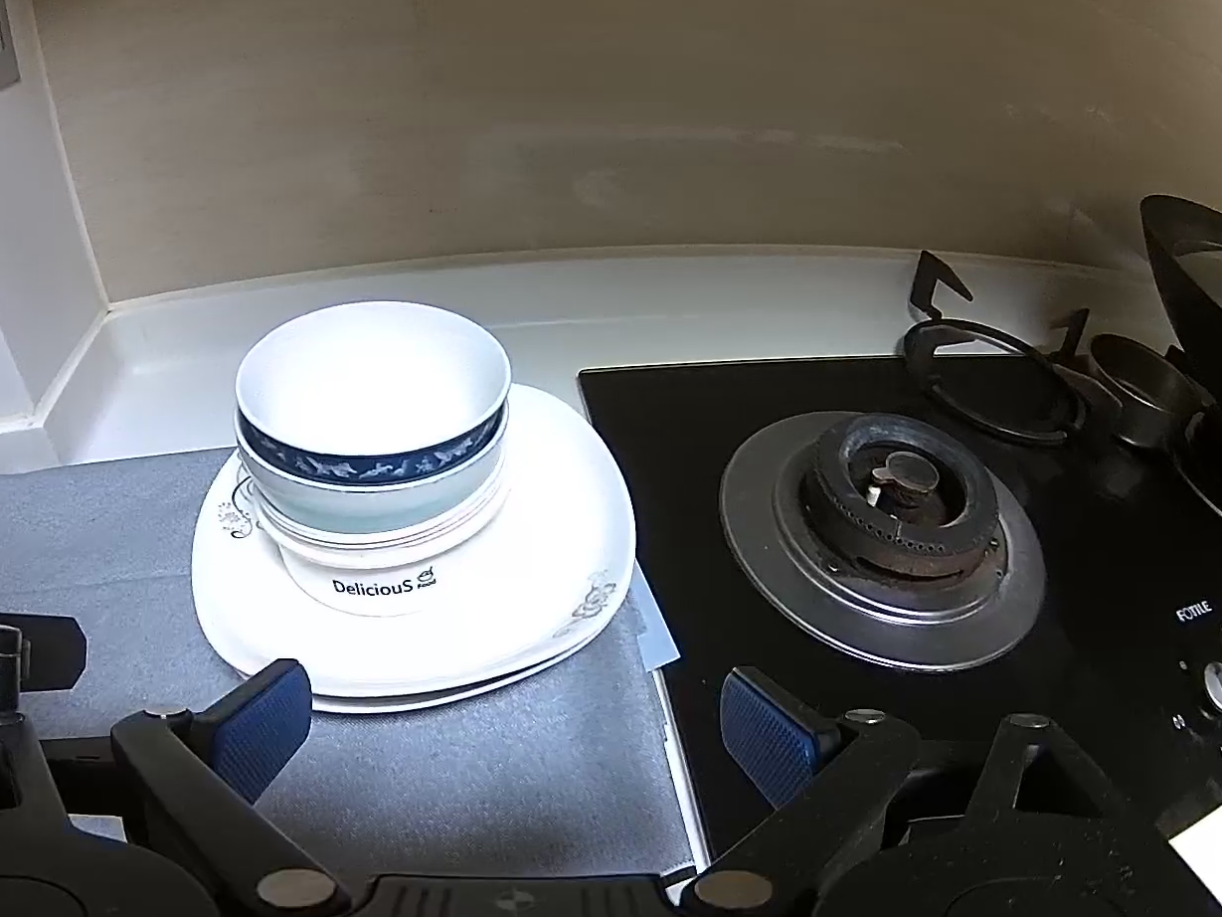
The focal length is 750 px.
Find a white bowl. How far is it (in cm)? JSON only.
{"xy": [350, 377], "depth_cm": 33.0}
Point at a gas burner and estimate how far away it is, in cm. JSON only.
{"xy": [874, 529], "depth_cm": 35.2}
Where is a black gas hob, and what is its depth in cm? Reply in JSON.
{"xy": [1145, 575], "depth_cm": 35.9}
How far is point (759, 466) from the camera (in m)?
0.44
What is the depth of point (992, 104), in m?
0.49
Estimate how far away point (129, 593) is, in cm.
38.5
